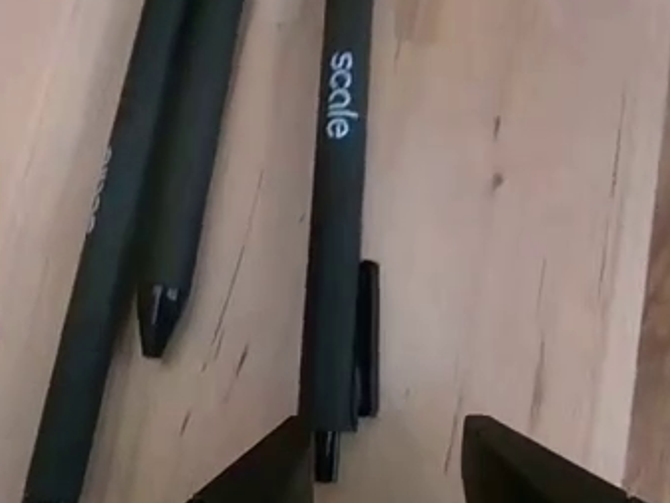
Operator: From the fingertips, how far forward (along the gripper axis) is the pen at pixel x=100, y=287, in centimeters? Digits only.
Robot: 2.3
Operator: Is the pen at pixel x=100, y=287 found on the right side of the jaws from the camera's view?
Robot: no
